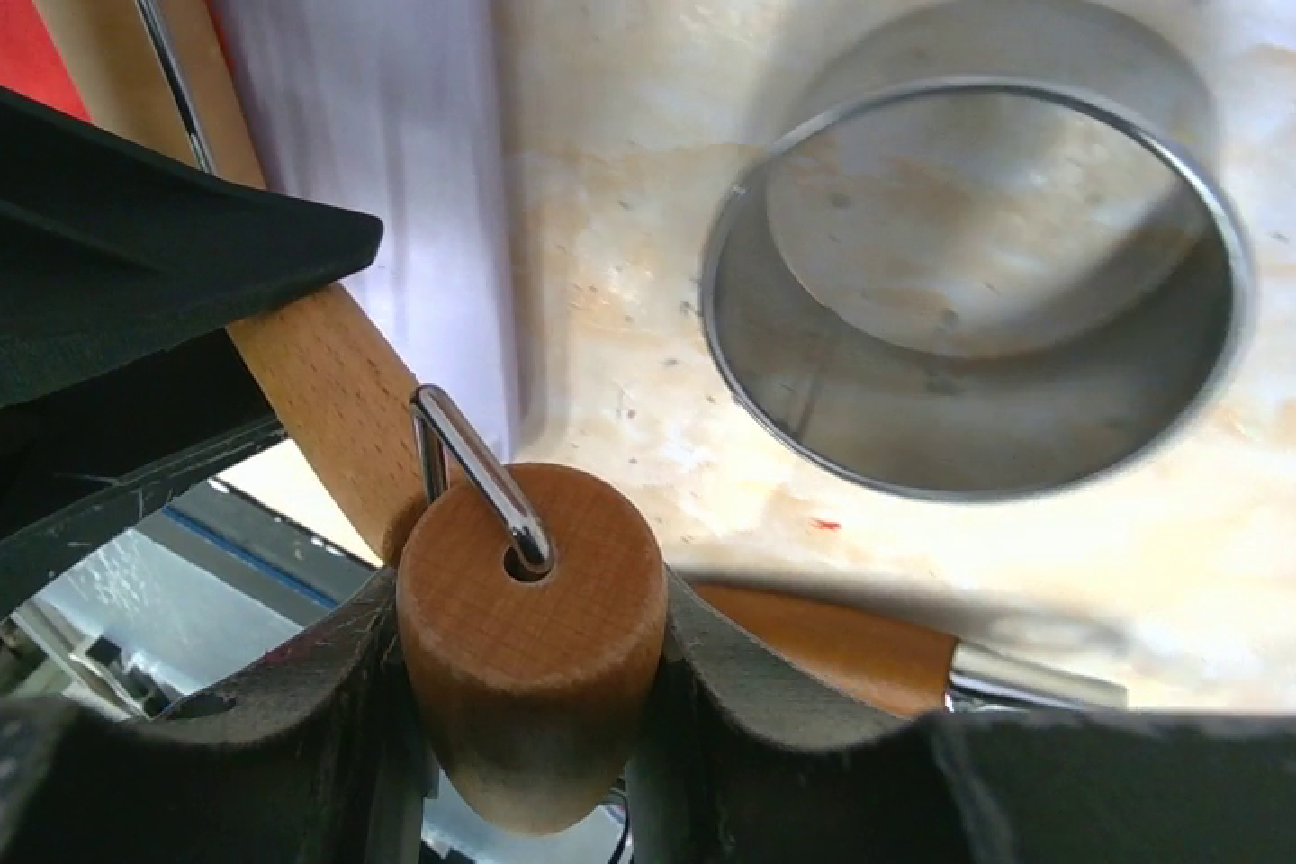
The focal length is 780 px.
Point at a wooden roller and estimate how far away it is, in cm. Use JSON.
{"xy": [531, 656], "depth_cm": 8.8}
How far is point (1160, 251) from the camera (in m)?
0.122
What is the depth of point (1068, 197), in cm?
12.2
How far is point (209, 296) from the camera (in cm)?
12.5
